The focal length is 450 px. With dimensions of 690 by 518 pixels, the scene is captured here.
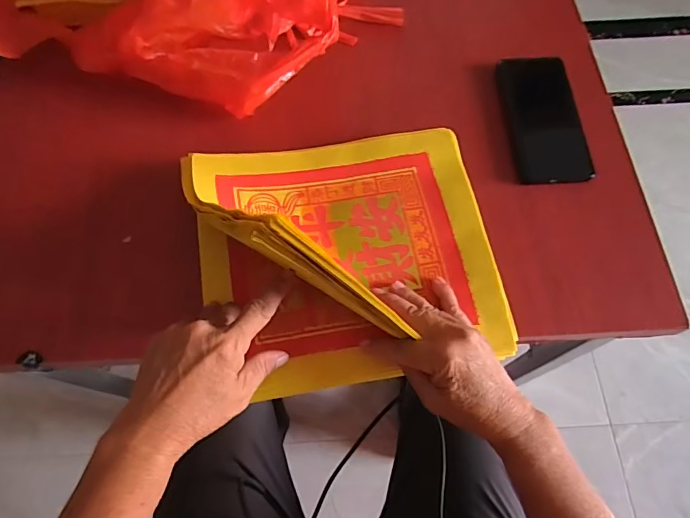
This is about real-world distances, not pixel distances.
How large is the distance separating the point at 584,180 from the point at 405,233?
20.0 centimetres

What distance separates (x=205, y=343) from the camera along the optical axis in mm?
308

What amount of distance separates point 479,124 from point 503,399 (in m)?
0.300

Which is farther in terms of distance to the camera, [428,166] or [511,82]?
[511,82]

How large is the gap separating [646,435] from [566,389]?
6.36 inches

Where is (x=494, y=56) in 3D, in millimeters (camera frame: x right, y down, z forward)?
(171, -230, 524)

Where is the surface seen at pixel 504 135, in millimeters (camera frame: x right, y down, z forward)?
(170, -131, 485)

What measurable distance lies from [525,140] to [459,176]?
100 mm

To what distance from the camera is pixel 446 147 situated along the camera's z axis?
45.5 centimetres

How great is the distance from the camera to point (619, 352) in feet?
3.057

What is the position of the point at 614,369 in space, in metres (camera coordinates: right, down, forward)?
(0.557, 0.228, 0.919)

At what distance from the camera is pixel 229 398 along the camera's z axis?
1.023 ft

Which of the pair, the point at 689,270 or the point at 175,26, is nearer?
the point at 175,26

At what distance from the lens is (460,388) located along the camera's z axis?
12.72 inches

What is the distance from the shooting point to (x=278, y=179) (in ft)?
1.451

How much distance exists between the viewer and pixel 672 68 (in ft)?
4.095

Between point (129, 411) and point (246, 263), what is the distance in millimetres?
167

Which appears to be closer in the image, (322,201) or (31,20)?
(322,201)

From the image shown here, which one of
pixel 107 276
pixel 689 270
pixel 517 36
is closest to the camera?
pixel 107 276

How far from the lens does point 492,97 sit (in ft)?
1.668

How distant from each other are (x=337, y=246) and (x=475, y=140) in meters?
0.195

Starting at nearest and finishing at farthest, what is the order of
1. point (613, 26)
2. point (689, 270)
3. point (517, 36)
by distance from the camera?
1. point (517, 36)
2. point (689, 270)
3. point (613, 26)

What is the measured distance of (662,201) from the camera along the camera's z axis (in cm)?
114.6
